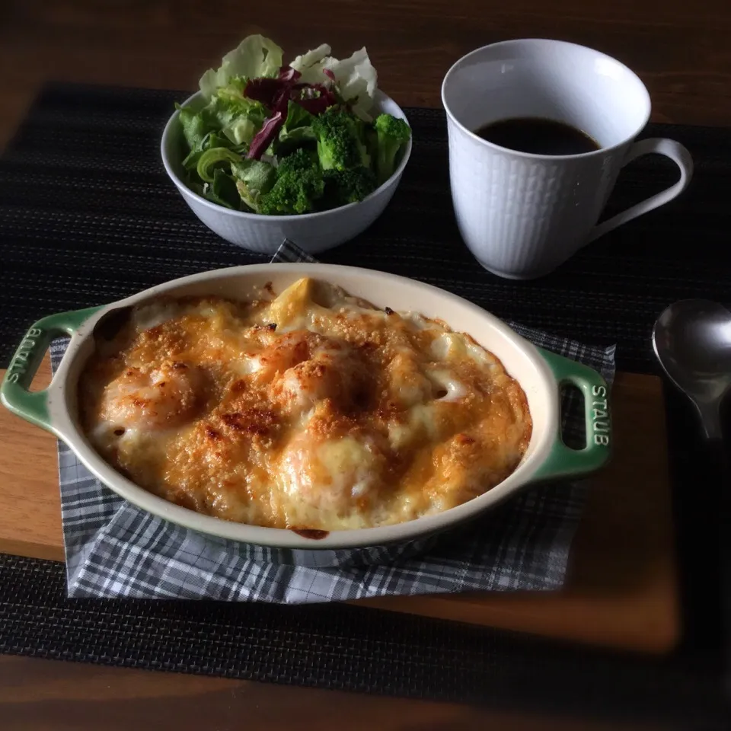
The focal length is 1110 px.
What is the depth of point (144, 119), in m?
0.619
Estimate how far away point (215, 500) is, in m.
0.401
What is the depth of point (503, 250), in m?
0.499
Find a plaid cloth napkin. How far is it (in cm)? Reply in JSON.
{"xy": [249, 572], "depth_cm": 41.6}
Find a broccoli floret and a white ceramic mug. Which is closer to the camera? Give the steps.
Broccoli floret: at (389, 144), depth ≈ 51.7 cm
White ceramic mug: at (544, 187), depth ≈ 46.0 cm
Comparison: 46.0 < 51.7
Answer: white ceramic mug
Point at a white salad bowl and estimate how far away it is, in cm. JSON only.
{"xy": [281, 225], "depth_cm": 49.6}
